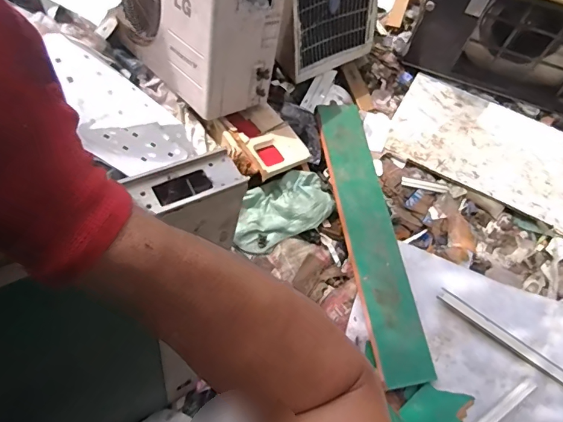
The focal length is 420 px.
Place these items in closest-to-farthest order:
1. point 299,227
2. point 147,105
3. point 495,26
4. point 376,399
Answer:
point 376,399 < point 147,105 < point 299,227 < point 495,26

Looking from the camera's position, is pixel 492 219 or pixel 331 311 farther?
pixel 492 219

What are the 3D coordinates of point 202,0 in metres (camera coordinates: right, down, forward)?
(-0.248, -0.656, 1.315)

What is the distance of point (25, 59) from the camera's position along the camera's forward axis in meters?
0.158

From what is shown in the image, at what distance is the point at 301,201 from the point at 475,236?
0.754m

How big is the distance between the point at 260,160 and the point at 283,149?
121mm

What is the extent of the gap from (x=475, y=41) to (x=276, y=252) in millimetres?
1317

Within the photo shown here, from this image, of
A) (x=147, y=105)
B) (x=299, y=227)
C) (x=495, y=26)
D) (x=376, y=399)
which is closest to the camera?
(x=376, y=399)

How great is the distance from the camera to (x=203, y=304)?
231 mm

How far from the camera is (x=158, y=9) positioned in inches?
60.10

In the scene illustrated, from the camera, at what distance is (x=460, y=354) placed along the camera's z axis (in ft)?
5.101

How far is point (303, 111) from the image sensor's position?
182.9 cm

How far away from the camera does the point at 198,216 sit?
0.389 metres

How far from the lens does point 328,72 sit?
197.3 centimetres

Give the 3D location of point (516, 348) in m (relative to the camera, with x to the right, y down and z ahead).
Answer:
(0.860, 0.505, 1.543)

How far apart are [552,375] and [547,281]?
1.187ft

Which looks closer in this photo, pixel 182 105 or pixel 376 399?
pixel 376 399

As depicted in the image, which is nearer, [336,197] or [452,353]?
[452,353]

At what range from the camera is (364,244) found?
1.670 metres

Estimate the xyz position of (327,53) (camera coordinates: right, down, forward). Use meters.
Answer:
(0.209, -0.711, 1.905)

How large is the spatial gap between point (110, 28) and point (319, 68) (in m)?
0.914

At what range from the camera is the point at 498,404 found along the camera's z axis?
1.452 metres

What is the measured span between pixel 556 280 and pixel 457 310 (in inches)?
17.34
